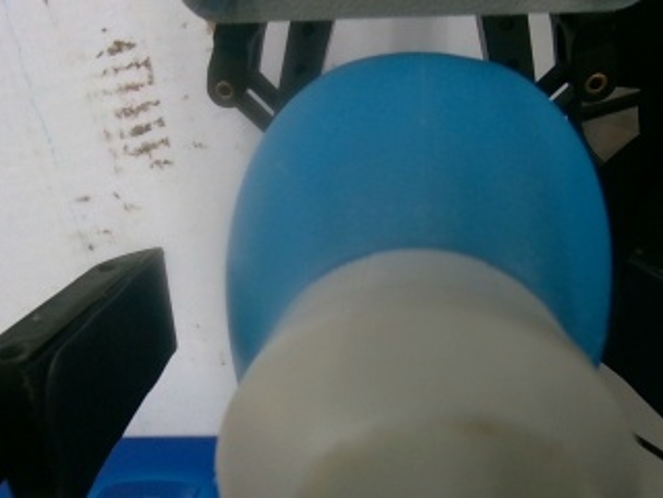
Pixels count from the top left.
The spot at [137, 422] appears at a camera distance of 33.5 cm.
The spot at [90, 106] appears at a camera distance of 26.6 cm.
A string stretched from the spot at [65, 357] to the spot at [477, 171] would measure 7.3 cm.
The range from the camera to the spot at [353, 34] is 23.6 cm.
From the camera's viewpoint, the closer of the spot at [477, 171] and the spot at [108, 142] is the spot at [477, 171].
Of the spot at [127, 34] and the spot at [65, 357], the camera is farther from the spot at [127, 34].
